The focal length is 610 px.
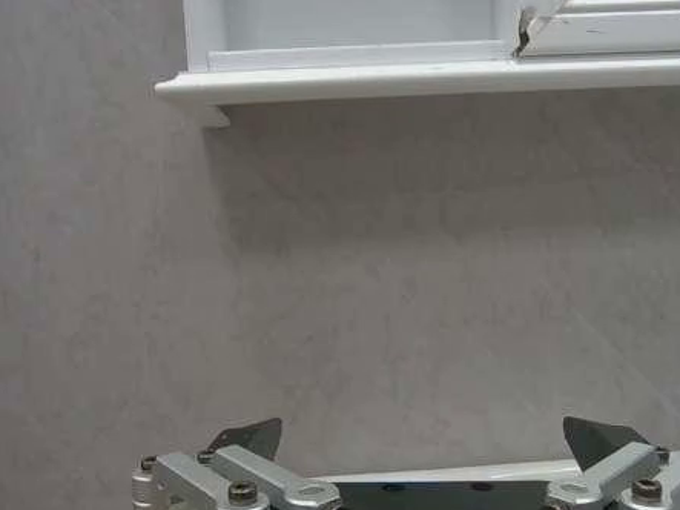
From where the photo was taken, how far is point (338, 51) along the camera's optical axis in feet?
1.717

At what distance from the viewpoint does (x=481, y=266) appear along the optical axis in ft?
2.024

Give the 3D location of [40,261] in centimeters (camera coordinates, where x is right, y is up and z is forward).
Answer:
(-30.5, -0.8, 64.7)

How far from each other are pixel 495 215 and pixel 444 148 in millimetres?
86

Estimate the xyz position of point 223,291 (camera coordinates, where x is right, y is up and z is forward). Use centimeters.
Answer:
(-11.9, -3.8, 63.5)

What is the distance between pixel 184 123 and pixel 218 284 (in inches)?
6.54

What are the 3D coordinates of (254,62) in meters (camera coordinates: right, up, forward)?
(-0.071, 0.161, 0.525)

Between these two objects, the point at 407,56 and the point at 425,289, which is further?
the point at 425,289

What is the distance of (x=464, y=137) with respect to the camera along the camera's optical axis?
615 millimetres

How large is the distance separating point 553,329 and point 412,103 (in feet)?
0.901

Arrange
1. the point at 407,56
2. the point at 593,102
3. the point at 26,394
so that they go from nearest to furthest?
the point at 407,56 → the point at 593,102 → the point at 26,394

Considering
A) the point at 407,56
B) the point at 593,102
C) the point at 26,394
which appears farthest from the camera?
the point at 26,394

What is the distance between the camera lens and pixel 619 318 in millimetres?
608

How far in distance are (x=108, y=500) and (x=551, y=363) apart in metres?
0.492

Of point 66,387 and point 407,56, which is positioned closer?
point 407,56

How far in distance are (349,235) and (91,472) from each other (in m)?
0.370

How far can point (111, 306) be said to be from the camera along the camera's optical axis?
2.110 feet

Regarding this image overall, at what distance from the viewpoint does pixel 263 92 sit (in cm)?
50.9

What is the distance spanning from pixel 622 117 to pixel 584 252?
0.470 feet

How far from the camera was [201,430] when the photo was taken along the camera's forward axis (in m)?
0.640

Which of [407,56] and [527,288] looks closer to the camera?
[407,56]

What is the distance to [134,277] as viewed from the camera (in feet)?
2.103

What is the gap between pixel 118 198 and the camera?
640 mm
